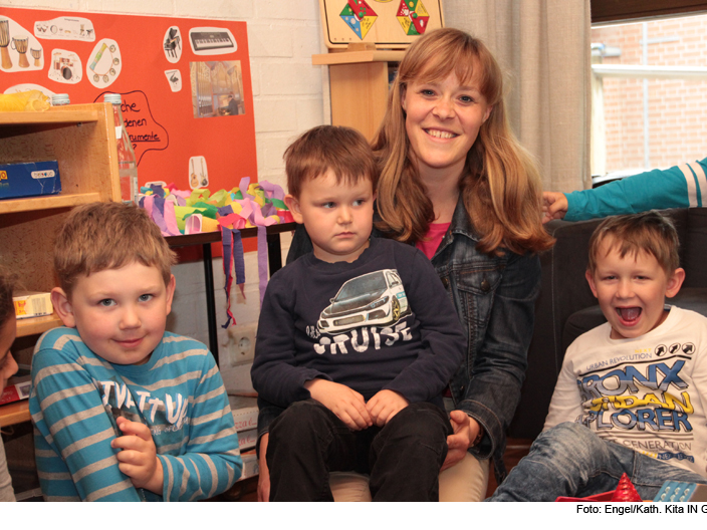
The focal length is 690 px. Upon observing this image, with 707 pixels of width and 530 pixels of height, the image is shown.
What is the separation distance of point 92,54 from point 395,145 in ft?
3.70

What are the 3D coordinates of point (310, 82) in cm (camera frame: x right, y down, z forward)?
(-17, -72, 272)

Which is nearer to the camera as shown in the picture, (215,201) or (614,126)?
(215,201)

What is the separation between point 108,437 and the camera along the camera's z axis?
3.55 ft

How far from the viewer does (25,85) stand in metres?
1.99

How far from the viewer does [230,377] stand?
2.56 metres

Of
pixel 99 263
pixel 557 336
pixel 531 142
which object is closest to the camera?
pixel 99 263

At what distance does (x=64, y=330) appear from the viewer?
3.77ft

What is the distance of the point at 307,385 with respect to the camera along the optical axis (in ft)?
3.96

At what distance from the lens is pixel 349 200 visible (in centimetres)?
129

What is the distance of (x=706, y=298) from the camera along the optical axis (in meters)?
1.96

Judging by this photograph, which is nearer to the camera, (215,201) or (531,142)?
(215,201)

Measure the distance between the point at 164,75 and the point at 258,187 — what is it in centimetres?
62

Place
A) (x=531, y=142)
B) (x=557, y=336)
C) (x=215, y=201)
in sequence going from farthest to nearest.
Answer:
(x=531, y=142) > (x=557, y=336) > (x=215, y=201)

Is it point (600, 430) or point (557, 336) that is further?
point (557, 336)

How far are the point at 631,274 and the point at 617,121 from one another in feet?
7.50

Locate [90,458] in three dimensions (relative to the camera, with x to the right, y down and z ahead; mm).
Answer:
(-405, 298, 1061)

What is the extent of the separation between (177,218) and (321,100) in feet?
4.09

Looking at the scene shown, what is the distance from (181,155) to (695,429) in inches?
68.9

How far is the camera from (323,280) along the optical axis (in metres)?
1.29

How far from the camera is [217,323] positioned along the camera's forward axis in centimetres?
254

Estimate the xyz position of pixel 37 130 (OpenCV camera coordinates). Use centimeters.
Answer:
(-71, -30, 155)

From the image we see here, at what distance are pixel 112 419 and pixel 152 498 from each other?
15 centimetres
